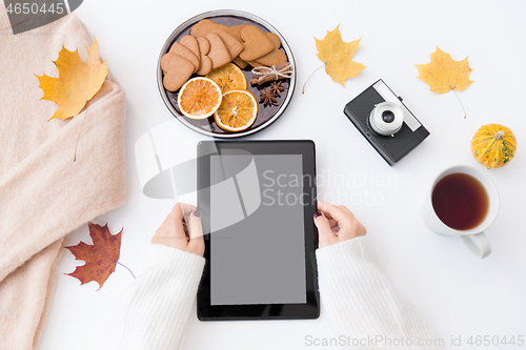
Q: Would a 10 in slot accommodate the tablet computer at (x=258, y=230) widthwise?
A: Yes.
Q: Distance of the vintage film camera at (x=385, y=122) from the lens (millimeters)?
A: Roughly 559 mm.
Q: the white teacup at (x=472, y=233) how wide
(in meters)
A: Approximately 0.125 m.
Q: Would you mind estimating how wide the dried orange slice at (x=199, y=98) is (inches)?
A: It's about 2.4 in across.
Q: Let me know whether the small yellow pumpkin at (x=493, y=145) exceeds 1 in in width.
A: Yes.
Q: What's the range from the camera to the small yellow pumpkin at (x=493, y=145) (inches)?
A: I'd estimate 22.2 in.
